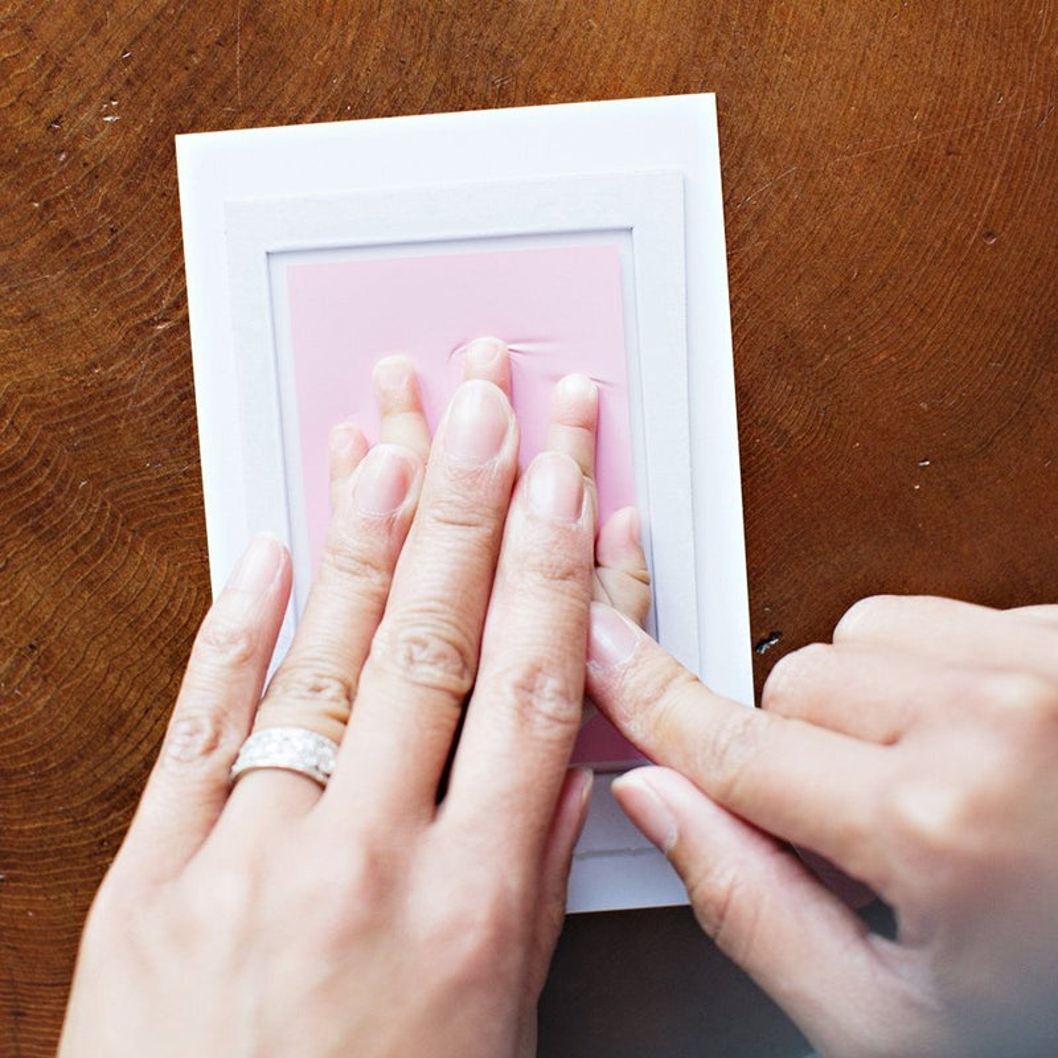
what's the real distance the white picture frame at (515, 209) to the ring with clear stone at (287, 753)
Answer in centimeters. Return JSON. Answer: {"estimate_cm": 13.3}
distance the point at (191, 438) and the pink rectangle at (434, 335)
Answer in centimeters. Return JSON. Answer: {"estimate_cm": 6.1}
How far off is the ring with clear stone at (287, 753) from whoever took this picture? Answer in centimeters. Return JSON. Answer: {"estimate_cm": 30.4}
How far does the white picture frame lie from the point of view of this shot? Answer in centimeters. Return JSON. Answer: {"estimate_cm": 34.1}
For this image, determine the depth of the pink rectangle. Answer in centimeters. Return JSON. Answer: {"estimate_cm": 34.2}
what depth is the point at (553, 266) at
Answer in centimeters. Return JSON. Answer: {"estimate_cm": 34.2}
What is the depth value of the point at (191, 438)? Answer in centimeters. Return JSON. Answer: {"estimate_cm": 34.4}
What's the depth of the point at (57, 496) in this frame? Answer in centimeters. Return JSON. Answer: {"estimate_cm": 34.4}
